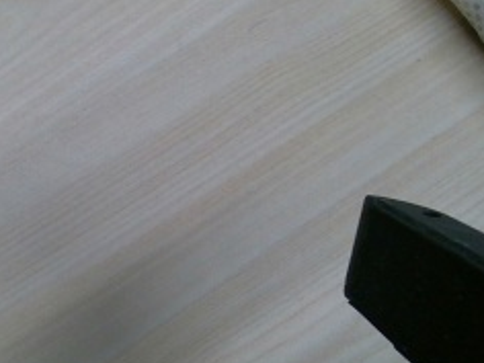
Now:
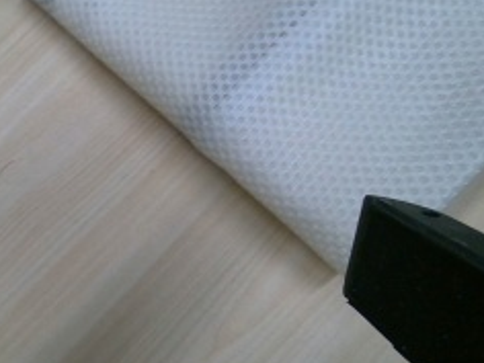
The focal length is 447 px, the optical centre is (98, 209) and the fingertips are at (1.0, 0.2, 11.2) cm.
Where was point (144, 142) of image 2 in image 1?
[414, 27]
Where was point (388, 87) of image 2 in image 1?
out of view
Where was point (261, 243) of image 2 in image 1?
out of view
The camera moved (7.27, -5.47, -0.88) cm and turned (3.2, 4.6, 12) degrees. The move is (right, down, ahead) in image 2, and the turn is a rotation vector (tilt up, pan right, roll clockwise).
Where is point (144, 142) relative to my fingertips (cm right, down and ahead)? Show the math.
In image 1: (414, 27)
Lens distortion: small
Without the rotation = (414, 27) rotated by (-3.2, -4.6, -12) degrees = (318, 10)
Shift in x = 318 - 144 = 174 px
Pixels from centre = 318 - 98 = 220 px
Depth = (focal length * move right - pixels from centre * move ahead) / shift = (447 * 7.27 - 220 * (-0.88)) / 174 = (3249.69 - (-193.6)) / 174 = 3443.29 / 174 = 19.8 cm
Right of the camera = (x - centre x) * depth / focal length = (144 - 98) * 19.8 / 447 = 2.0 cm
Down from the camera = (y - centre y) * depth / focal length = (142 - 209) * 19.8 / 447 = -3.0 cm
Offset = (right, down, depth) - fingertips = (2.0, -3.0, 19.8) - (1.0, 0.2, 11.2) = (1.0, -3.2, 8.6) cm
Is that point where the fingertips would close? no
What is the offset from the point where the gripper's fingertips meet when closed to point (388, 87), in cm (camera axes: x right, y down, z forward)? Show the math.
In image 1: out of view, so can't triangulate
Estimated depth ~ 19.0 cm
Right of the camera ~ 12.5 cm
Down from the camera ~ -5.3 cm
Offset = (right, down, depth) - fingertips = (12.5, -5.3, 19.0) - (1.0, 0.2, 11.2) = (11.5, -5.5, 7.8) cm
Is that point where the fingertips would close? no
